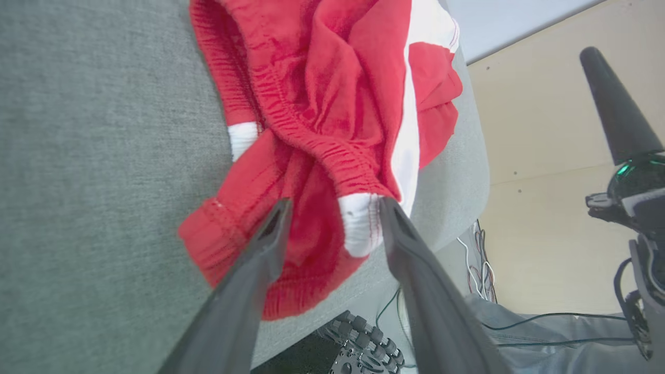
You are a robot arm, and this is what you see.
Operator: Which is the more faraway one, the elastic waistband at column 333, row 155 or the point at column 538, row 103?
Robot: the point at column 538, row 103
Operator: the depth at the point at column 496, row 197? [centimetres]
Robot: about 120.0 cm
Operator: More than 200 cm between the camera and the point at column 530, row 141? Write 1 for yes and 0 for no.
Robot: 0
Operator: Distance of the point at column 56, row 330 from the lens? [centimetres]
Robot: about 8.2 cm
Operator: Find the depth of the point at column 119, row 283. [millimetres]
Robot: about 96 mm
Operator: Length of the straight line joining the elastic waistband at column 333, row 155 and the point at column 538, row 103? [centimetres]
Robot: about 133.5 cm
